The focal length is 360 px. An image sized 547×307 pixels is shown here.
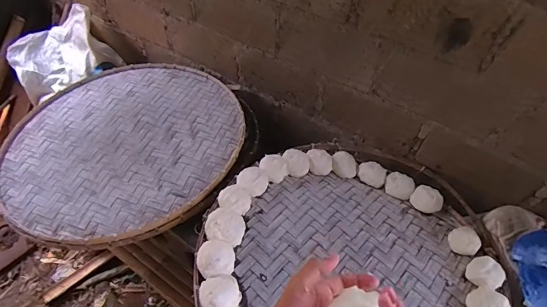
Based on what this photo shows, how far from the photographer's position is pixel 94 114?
1132 mm

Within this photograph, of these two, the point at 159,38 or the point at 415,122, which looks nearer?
the point at 415,122

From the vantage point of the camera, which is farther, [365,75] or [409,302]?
[365,75]

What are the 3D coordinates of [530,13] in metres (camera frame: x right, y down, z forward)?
(0.475, -0.258, 0.672)

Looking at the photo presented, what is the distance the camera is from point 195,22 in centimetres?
117.9

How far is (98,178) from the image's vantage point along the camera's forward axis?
0.97 meters

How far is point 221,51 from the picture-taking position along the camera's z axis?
119.8cm

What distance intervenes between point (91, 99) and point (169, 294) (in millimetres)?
669

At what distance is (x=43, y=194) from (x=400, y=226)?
925 millimetres

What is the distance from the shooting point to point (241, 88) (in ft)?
4.09

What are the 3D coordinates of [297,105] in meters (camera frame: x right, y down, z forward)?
(0.079, -0.162, 1.214)

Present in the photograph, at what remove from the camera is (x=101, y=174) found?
0.97 m

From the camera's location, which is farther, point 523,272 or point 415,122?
point 415,122

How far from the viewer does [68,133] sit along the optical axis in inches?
42.03

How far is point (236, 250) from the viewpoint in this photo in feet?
2.83

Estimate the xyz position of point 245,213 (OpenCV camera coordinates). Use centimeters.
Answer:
(-7.1, 15.0, 90.8)

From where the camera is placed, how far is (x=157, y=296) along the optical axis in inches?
55.43

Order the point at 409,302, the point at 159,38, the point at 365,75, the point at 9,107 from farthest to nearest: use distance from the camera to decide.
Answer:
the point at 9,107, the point at 159,38, the point at 365,75, the point at 409,302

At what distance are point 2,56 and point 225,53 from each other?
3.213ft

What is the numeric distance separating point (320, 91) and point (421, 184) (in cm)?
39.6

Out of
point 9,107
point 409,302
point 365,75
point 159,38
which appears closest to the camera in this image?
point 409,302

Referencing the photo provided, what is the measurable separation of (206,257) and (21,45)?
1242 mm

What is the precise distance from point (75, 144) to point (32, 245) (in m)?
0.67
